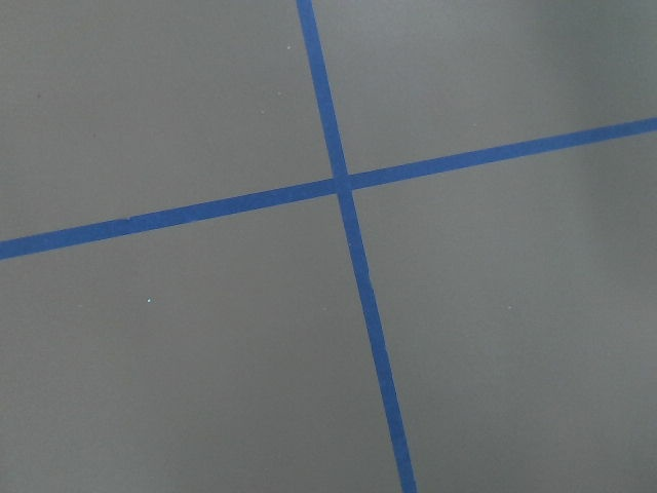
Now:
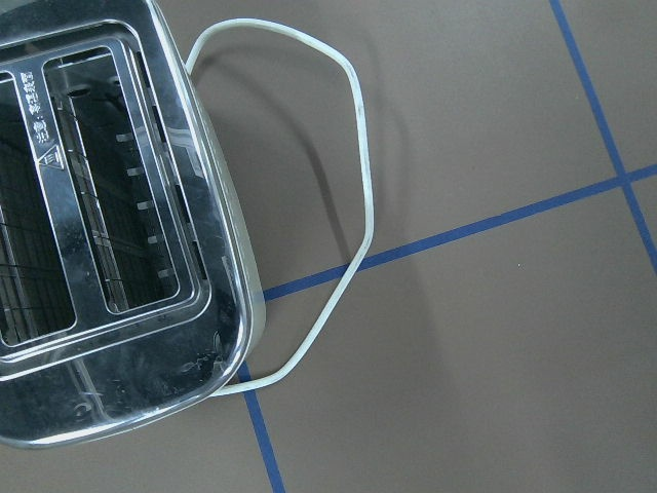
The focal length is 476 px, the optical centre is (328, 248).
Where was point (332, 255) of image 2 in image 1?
out of view
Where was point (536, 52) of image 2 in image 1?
out of view
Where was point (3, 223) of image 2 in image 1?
out of view
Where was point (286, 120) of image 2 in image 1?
out of view
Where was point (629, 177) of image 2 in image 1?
[352, 181]
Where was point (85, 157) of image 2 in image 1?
out of view
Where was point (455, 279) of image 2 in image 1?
[32, 317]
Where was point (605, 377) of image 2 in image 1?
[265, 477]
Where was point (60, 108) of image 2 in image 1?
out of view
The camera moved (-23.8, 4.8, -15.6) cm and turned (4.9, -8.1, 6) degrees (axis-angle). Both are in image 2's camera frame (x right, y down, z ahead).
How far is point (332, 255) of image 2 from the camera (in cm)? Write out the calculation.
Match in image 1: out of view, so can't triangulate
Depth by eye ≈ 43.3 cm
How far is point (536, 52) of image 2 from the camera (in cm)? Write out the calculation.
Match in image 1: out of view, so can't triangulate
Depth by eye ≈ 46.8 cm
